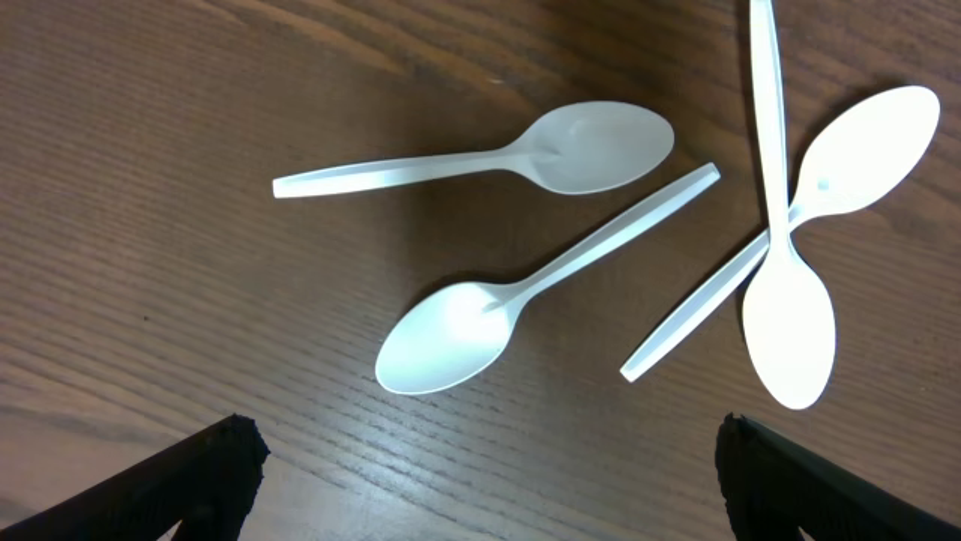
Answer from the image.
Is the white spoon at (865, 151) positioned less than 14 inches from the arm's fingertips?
yes
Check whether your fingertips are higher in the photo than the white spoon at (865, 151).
no
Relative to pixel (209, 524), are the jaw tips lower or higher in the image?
higher
